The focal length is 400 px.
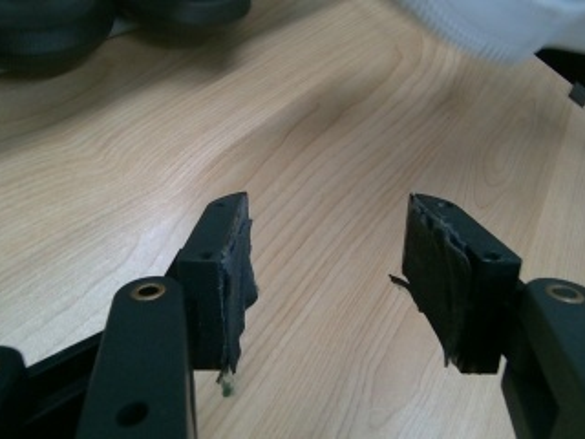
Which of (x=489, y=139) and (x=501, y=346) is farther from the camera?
(x=489, y=139)

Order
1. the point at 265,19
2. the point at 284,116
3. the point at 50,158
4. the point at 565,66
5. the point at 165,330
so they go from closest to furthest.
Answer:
1. the point at 165,330
2. the point at 50,158
3. the point at 284,116
4. the point at 265,19
5. the point at 565,66

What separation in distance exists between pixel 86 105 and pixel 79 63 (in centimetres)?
3.1

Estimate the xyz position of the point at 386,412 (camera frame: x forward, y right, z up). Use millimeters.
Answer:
(177, 42, -86)

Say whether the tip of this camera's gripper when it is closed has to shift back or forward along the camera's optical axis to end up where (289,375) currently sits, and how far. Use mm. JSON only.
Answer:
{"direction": "forward", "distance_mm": 58}

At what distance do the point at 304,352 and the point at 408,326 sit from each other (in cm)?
6.2

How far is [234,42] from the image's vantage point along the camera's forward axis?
0.886ft

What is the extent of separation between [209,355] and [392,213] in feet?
0.602

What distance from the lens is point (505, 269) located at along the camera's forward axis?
0.073m

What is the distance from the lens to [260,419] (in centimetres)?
15.6

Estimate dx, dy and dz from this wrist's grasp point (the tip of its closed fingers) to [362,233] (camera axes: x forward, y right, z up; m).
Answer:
(0.114, 0.031, -0.006)

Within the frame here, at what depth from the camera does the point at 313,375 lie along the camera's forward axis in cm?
17.3

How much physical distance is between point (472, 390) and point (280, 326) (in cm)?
10.5

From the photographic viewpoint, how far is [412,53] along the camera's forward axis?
13.97 inches

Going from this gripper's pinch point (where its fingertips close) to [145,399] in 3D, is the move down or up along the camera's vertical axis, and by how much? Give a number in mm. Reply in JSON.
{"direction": "down", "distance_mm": 21}

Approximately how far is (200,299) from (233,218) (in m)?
0.023

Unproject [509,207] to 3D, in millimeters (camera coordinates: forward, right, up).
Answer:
(291, 159, 9)

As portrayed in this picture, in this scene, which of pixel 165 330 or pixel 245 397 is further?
pixel 245 397

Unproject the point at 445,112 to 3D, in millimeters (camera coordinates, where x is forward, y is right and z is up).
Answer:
(325, 125, 88)

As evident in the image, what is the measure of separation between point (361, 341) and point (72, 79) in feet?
0.651

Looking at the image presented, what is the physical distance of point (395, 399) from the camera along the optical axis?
18.2cm

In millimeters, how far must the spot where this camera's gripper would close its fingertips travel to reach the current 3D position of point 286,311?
83

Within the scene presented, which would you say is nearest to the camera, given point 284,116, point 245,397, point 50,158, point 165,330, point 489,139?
point 165,330

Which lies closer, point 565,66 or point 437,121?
point 437,121

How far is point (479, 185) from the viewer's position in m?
0.291

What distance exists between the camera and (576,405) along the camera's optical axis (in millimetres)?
52

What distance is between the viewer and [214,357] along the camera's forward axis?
0.260 feet
